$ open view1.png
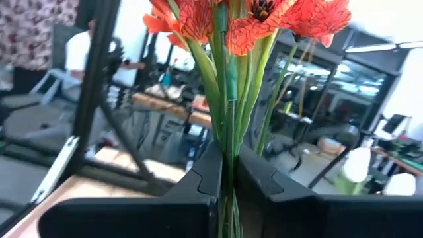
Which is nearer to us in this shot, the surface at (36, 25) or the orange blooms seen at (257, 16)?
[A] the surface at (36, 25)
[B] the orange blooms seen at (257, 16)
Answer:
[B] the orange blooms seen at (257, 16)
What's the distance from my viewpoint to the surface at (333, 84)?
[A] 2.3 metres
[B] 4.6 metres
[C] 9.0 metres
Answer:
[B] 4.6 metres
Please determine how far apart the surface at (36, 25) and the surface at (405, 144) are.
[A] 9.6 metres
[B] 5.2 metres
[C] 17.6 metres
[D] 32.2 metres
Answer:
[B] 5.2 metres
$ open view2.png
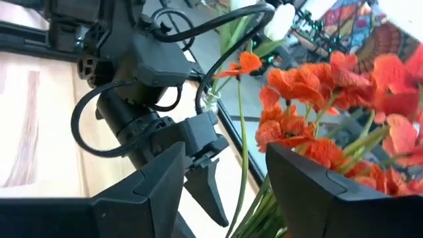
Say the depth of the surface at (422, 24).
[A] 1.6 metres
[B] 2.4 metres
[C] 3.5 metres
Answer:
[C] 3.5 metres
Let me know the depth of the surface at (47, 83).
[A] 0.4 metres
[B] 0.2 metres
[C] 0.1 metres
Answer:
[A] 0.4 metres
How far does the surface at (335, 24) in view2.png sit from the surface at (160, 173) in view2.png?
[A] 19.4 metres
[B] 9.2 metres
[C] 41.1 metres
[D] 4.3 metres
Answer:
[D] 4.3 metres
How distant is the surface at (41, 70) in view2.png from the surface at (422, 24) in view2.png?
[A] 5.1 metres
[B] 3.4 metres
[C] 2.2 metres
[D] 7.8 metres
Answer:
[A] 5.1 metres
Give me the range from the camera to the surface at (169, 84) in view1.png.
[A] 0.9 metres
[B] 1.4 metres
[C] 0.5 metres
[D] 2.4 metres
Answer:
[D] 2.4 metres
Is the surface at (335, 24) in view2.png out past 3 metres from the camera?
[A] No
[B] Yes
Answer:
[B] Yes
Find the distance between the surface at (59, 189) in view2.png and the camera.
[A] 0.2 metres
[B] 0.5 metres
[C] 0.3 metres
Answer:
[C] 0.3 metres
